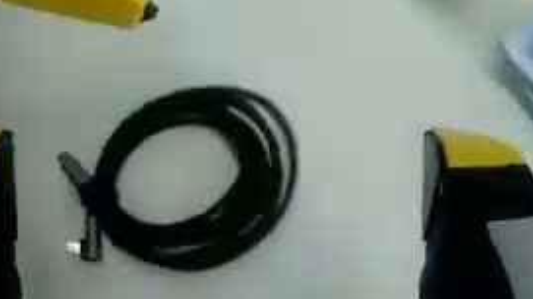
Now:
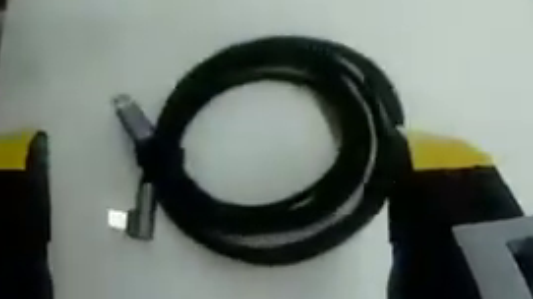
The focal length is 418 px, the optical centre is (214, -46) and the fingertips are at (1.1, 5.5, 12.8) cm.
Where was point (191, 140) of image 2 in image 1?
[123, 181]
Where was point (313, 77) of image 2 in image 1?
[213, 118]
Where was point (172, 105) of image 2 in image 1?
[106, 155]
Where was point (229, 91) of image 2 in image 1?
[148, 139]
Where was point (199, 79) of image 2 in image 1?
[123, 132]
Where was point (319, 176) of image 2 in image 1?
[226, 191]
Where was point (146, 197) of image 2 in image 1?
[92, 228]
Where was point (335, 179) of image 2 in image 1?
[240, 192]
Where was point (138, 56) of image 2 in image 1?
[77, 120]
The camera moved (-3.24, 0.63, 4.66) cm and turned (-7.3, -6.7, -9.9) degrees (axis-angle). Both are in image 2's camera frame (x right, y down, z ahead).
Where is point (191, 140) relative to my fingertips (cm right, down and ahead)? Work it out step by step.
Match in image 1: (123, 181)
Lens distortion: too large to triangulate
Depth ~ 16.9 cm
Right of the camera ~ -1.0 cm
Down from the camera ~ 8.1 cm
From the fingertips = (right, down, depth) - fingertips = (-1.0, 8.1, 16.9) - (1.1, 5.5, 12.8) = (-2.1, 2.6, 4.1) cm
Between the fingers? no
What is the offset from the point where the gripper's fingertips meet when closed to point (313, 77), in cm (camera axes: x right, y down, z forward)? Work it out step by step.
Match in image 1: (213, 118)
Lens distortion: too large to triangulate
Depth ~ 18.0 cm
Right of the camera ~ 4.5 cm
Down from the camera ~ 5.6 cm
From the fingertips = (right, down, depth) - fingertips = (4.5, 5.6, 18.0) - (1.1, 5.5, 12.8) = (3.4, 0.1, 5.2) cm
Between the fingers? no
